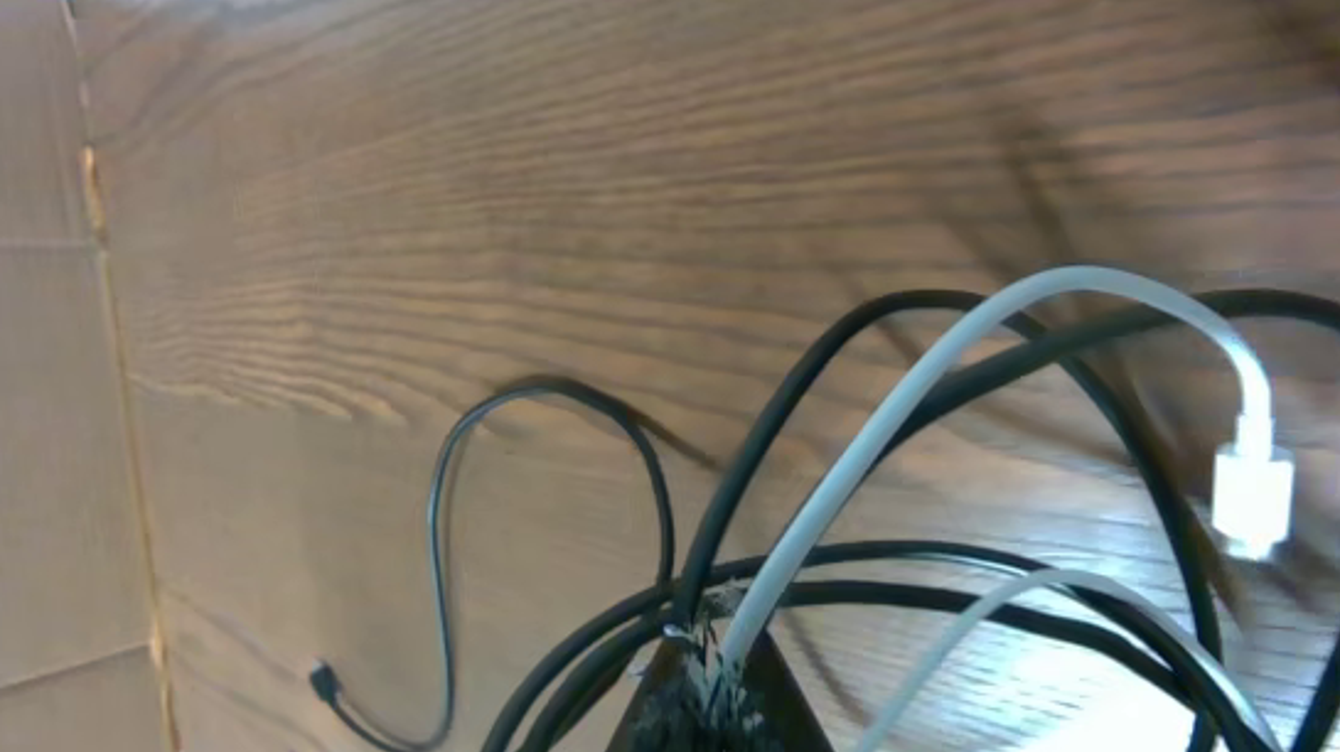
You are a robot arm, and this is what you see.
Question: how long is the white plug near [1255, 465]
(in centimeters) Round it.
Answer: 3 cm.

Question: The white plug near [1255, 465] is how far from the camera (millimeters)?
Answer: It's roughly 170 mm from the lens.

